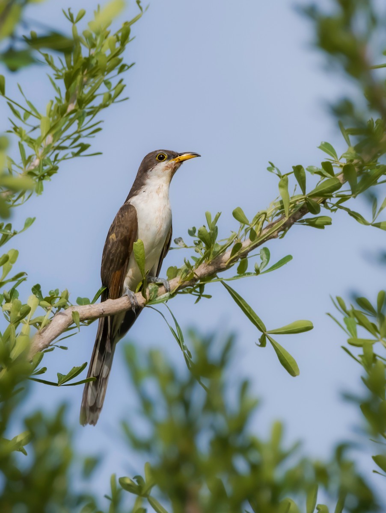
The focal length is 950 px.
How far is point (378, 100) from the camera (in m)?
0.583
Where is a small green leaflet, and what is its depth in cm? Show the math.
Pixel: (246, 308)
Edges: (221, 281), (265, 331)
Size in the image = √((265 - 221)² + (331 - 281)²) = 67 px
Actual size ≈ 5.7 cm
Distance from the camera = focal length × actual size / size in the image = 950 × 5.7 / 67 = 80.8 cm
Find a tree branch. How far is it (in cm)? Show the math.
Pixel: (175, 284)
Edges: (31, 343), (342, 179)
Size in the image = √((342 - 31)² + (343 - 179)²) = 352 px
Actual size ≈ 31.4 cm
Distance from the camera = focal length × actual size / size in the image = 950 × 31.4 / 352 = 84.7 cm
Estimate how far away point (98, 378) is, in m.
1.153
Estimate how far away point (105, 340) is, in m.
1.189
